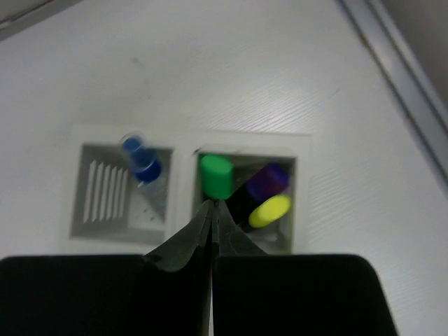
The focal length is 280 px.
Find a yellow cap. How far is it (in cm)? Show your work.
Position in the image: (277, 206)
Opposite edges: (250, 224), (290, 198)
Span in pixels = √((290 − 250)² + (224 − 198)²) = 48 px
Physical span ≈ 3.6 cm
Distance = focal length × physical span / span in pixels = 280 × 3.6 / 48 = 21.0 cm
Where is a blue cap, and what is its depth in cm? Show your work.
Position in the image: (145, 167)
Opposite edges: (130, 163), (154, 153)
Span in pixels = √((154 − 130)² + (163 − 153)²) = 26 px
Physical span ≈ 2.0 cm
Distance = focal length × physical span / span in pixels = 280 × 2.0 / 26 = 21.5 cm
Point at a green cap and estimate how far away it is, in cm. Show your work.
Position in the image: (217, 168)
Opposite edges: (201, 177), (232, 177)
Span in pixels = 232 − 201 = 31 px
Physical span ≈ 2.2 cm
Distance = focal length × physical span / span in pixels = 280 × 2.2 / 31 = 19.9 cm
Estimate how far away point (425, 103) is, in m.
0.336
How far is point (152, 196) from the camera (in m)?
0.230
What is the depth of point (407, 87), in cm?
33.7
